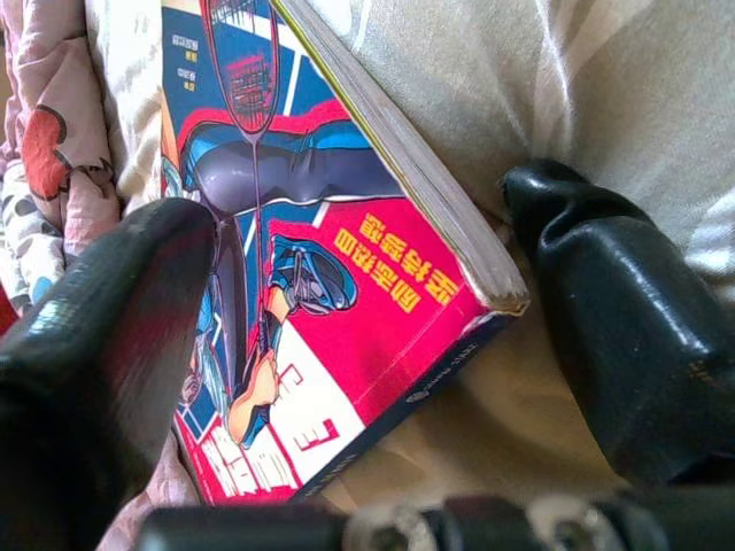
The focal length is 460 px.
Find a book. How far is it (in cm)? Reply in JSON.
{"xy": [363, 278], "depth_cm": 9.9}
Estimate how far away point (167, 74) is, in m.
0.181
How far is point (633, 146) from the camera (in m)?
0.078
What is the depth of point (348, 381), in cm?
10.7
